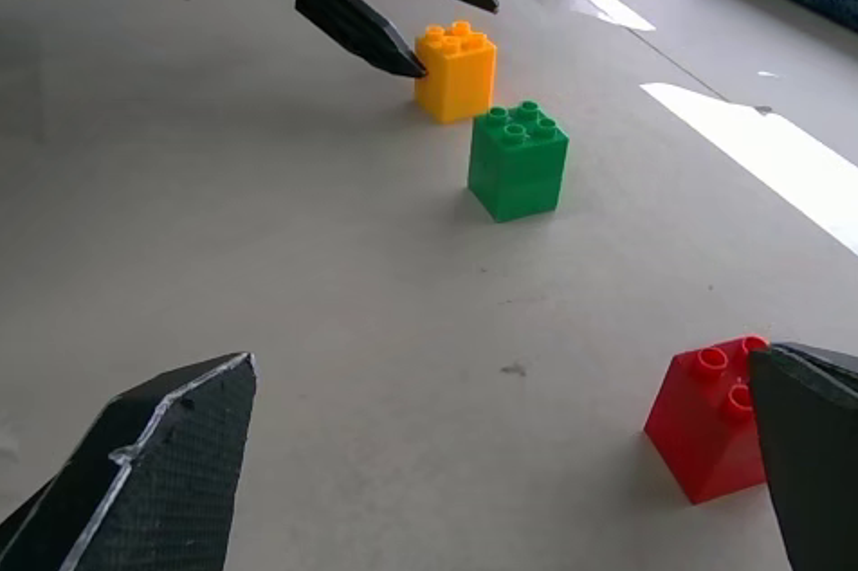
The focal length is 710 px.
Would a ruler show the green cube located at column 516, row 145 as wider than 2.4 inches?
No.
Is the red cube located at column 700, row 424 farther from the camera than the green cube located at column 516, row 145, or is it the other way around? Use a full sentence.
Seen from the camera, of the red cube located at column 700, row 424 and the green cube located at column 516, row 145 the further one is the green cube.
